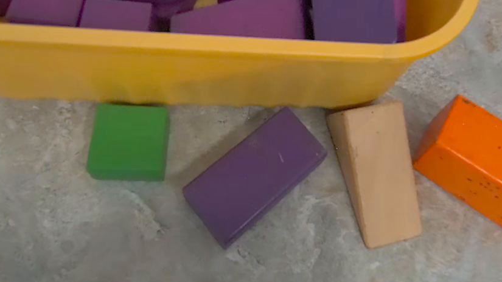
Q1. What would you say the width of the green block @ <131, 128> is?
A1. 32 mm

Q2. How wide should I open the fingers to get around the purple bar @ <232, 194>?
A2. 30 mm

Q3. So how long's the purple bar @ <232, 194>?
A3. 59 mm

